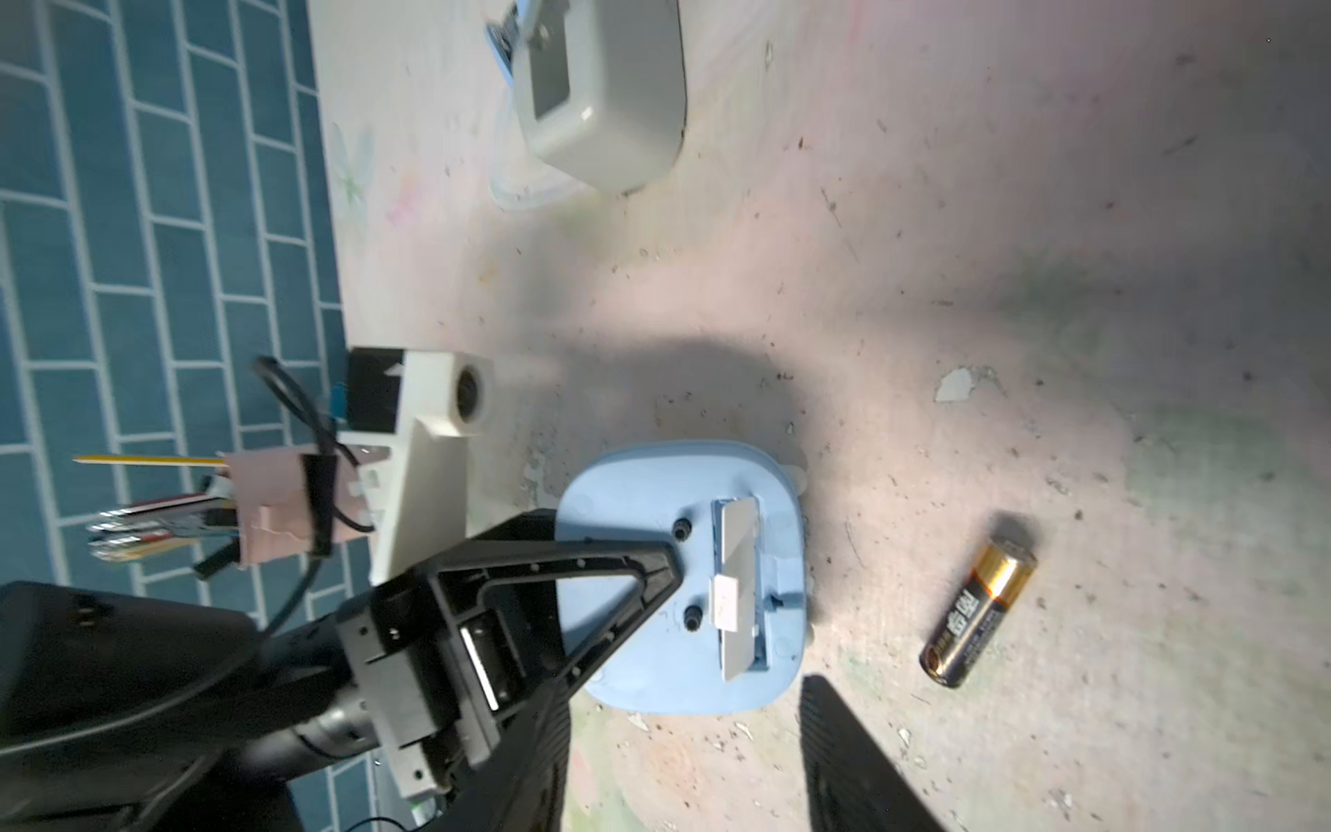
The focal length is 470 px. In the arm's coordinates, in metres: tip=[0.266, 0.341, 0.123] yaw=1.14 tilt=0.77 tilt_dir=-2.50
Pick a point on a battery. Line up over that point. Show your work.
Battery: pixel (1005, 564)
Going straight down, the gripper lands at: (862, 547)
Offset right in the picture ≈ 0.045 m
Offset up in the picture ≈ 0.009 m, ignoring height (the point only appears below the landing spot because of the viewpoint)
Picture right, in the arm's axes = (cos(yaw), sin(yaw)) = (cos(1.14), sin(1.14)) = (0.418, 0.909)
Picture up, in the arm's axes = (-sin(yaw), cos(yaw)) = (-0.909, 0.418)
Move = offset right × picture right + offset up × picture up = 0.045 × (0.418, 0.909) + 0.009 × (-0.909, 0.418) = (0.011, 0.045) m
Goal = tip + move = (0.266, 0.341) + (0.011, 0.045) = (0.277, 0.386) m
Distance to move = √(0.011² + 0.045²) = 0.046 m
Lined up before the move (within 0.02 m)? 0.046 ≥ 0.02, so no
